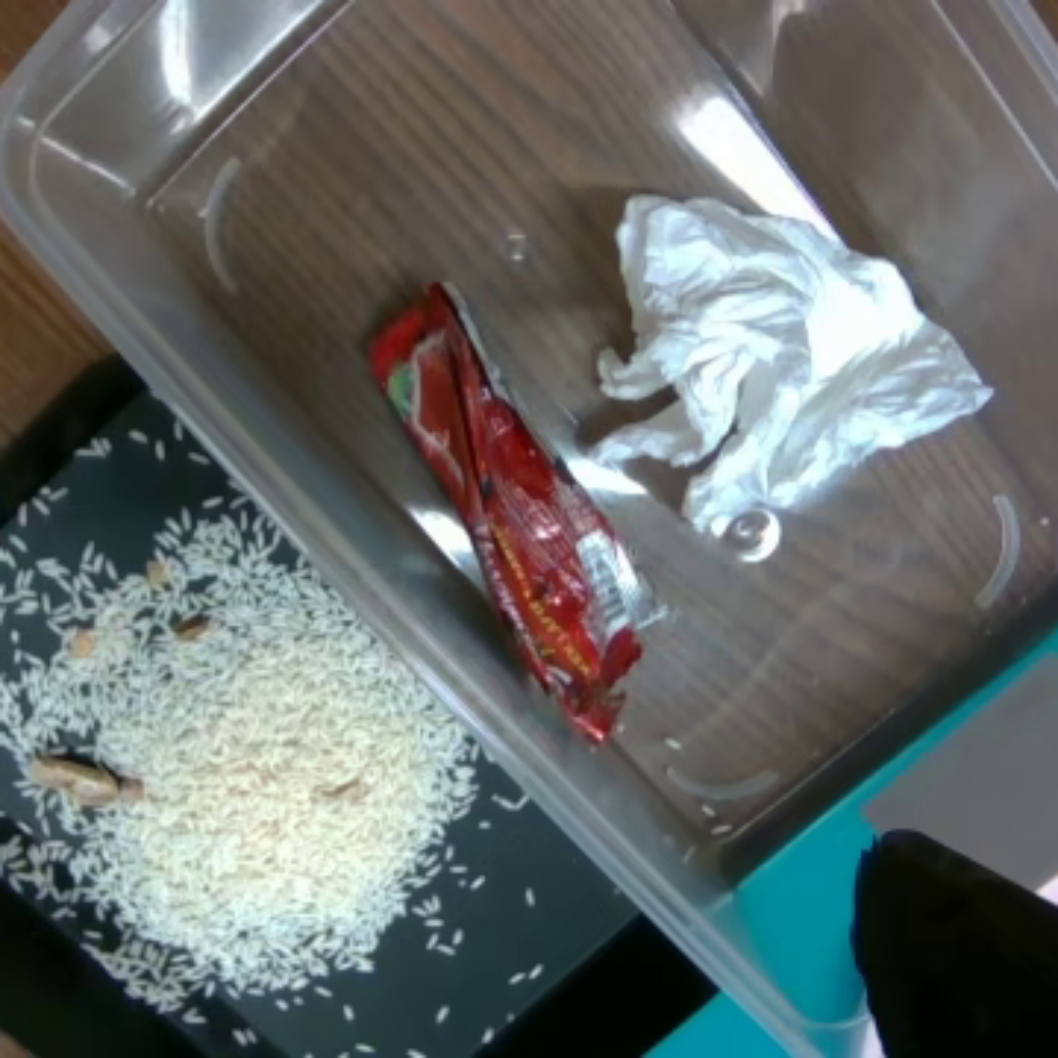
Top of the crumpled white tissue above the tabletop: 2.4 in.
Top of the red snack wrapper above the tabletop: 1.7 in.
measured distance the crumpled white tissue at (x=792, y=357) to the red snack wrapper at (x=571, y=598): 3.6 in.
